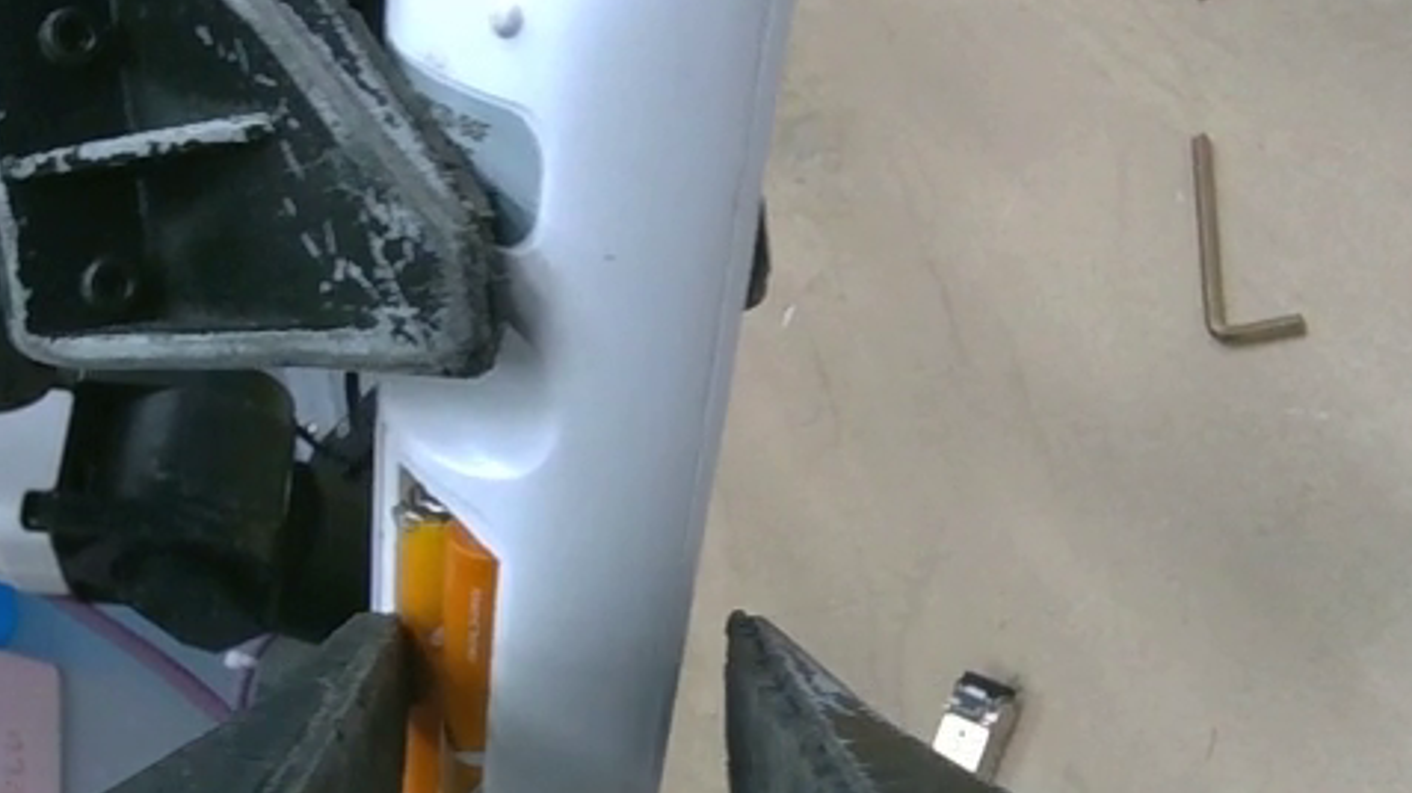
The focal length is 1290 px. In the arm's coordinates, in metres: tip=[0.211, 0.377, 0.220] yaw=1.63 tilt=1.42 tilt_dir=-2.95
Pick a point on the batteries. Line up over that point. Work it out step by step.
Batteries: at (445, 670)
Spot straight below the gripper: (569, 647)
Error right in the picture ≈ -0.002 m
Error up in the picture ≈ -0.007 m
Picture right, in the arm's axes = (cos(yaw), sin(yaw)) = (cos(1.63), sin(1.63)) = (-0.059, 0.998)
Picture up, in the arm's axes = (-sin(yaw), cos(yaw)) = (-0.998, -0.059)
Move = error right * picture right + error up * picture up = -0.002 * (-0.059, 0.998) + (-0.007) * (-0.998, -0.059) = (0.007, -0.002) m
Goal = tip + move = (0.211, 0.377) + (0.007, -0.002) = (0.218, 0.375) m
Length of the move = sqrt(0.007^2 + (-0.002)^2) = 0.007 m
Lined up already (within 0.02 m)? 0.007 < 0.02, so yes
